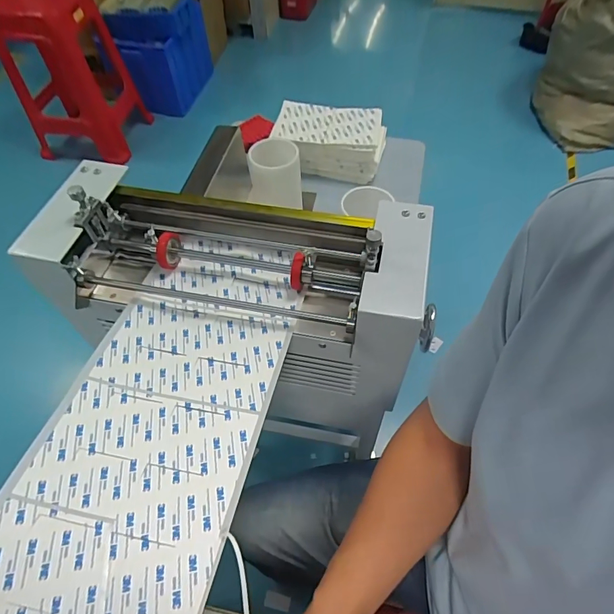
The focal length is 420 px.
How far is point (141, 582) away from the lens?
1.115 feet

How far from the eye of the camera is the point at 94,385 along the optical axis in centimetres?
46.9

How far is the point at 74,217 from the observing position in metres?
0.545

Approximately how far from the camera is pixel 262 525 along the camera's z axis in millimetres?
594

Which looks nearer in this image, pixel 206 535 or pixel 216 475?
pixel 206 535

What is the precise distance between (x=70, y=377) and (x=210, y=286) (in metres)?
1.662

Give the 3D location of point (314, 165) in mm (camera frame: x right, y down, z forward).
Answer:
(19, -312, 966)

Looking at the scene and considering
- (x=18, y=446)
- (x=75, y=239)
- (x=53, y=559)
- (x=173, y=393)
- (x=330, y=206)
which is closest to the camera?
(x=53, y=559)

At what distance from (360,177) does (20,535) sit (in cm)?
86.7

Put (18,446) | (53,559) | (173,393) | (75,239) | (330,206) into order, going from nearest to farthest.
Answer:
(53,559) < (173,393) < (75,239) < (330,206) < (18,446)

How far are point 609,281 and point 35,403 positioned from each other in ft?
6.944

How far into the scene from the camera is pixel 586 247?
223 mm

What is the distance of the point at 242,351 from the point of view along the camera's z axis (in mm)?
504

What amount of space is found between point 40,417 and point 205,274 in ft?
5.383

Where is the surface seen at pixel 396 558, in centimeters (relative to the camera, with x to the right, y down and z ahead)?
(8.6, 23.9, 37.7)

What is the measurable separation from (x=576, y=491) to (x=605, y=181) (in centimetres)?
17.3

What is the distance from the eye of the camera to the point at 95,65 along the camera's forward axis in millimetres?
1955

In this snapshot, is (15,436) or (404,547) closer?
(404,547)

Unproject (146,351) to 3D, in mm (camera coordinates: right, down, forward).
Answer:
(-191, 56, 507)

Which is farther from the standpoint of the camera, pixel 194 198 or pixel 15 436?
pixel 15 436

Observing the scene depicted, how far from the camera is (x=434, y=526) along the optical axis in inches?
15.22

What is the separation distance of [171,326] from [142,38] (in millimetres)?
1772

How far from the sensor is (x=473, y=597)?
0.356 metres
